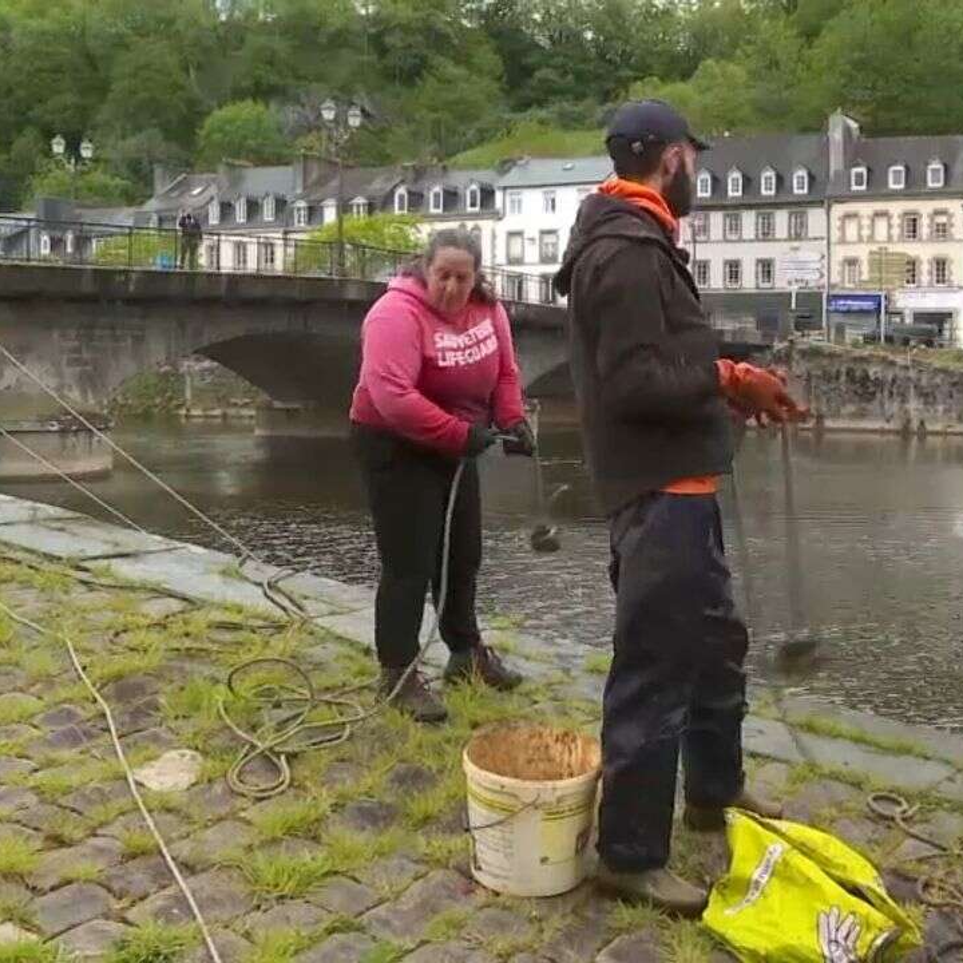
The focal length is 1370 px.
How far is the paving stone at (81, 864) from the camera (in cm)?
360.5
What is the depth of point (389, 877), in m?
3.615
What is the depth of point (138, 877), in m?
3.523
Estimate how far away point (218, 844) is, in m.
3.752
